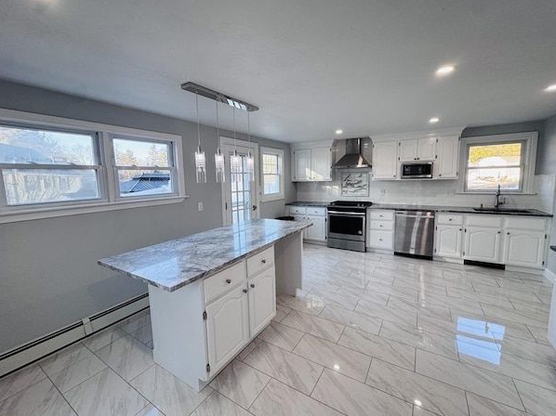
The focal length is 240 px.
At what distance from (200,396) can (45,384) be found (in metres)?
1.23

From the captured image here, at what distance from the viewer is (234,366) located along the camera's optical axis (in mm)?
1959

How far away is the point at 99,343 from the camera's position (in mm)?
2244

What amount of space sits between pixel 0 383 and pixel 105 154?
6.76ft

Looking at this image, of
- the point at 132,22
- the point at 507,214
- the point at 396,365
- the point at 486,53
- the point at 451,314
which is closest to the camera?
the point at 132,22

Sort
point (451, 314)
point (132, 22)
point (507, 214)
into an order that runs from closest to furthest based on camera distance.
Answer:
point (132, 22) < point (451, 314) < point (507, 214)

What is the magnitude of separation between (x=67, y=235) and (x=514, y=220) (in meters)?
5.74

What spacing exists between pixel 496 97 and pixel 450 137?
1.74 m

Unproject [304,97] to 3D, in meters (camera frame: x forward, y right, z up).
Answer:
(2.44, 0.27, 1.14)

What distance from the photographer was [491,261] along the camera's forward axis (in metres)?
3.87

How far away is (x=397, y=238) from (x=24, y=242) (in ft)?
16.7

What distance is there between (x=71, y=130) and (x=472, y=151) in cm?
580

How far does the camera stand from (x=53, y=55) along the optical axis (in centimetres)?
148

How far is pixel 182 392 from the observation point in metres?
1.72

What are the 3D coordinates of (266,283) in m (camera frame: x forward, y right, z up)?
(2.29, -0.12, -0.73)

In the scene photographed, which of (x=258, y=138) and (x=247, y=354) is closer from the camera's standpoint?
(x=247, y=354)

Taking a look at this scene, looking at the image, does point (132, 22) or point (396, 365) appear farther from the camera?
point (396, 365)

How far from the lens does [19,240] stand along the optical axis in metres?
1.93

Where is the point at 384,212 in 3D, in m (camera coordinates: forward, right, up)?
(4.61, 2.03, -0.08)

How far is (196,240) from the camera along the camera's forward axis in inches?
93.1

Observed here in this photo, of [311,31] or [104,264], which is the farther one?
[104,264]

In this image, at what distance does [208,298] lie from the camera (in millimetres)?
1645

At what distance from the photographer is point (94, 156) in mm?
2421
